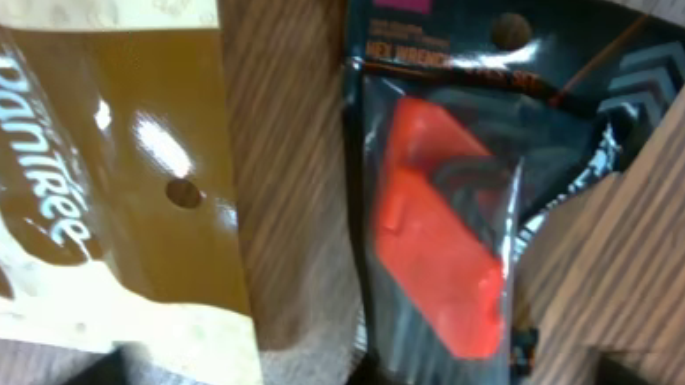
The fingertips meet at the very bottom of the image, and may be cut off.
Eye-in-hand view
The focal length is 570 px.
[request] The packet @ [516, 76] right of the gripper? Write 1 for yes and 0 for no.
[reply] 1
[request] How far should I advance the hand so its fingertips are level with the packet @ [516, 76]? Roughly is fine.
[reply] 0.06 m.
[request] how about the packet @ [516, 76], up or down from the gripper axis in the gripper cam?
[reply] That's a move up.
